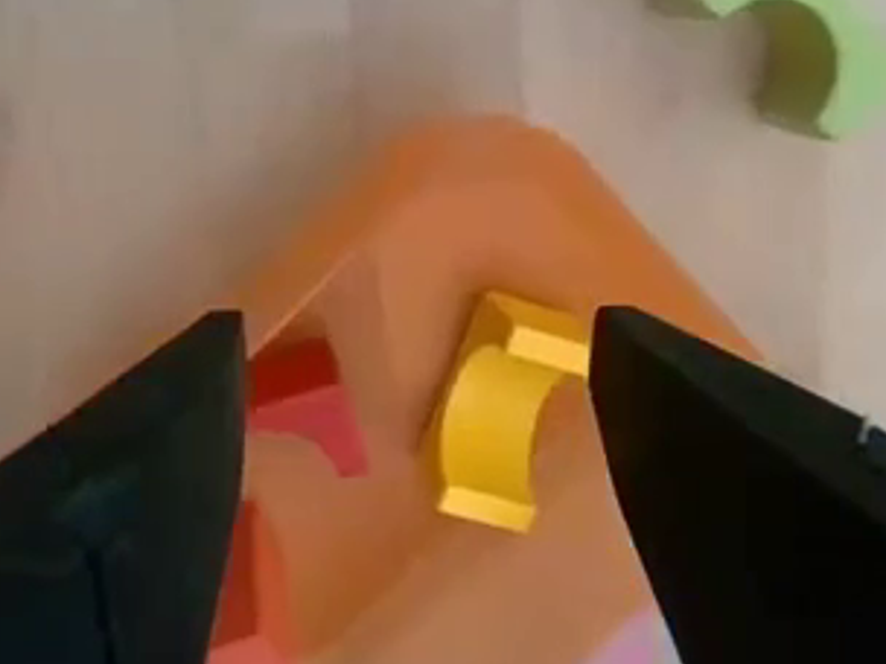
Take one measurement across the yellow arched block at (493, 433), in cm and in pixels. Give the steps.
True span ~ 6.5 cm
Opposite edges: (463, 518), (541, 305)
Apparent span = sqrt((541 - 463)**2 + (518 - 305)**2) = 227 px
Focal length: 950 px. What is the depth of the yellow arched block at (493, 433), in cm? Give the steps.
Depth = focal length * true span / apparent span = 950 * 6.5 / 227 = 27.2 cm
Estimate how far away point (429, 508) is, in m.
0.31
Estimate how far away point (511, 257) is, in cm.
28.9
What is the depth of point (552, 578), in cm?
27.3
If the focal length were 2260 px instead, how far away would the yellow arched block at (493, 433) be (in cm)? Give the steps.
Depth = focal length * true span / apparent span = 2260 * 6.5 / 227 = 64.7 cm
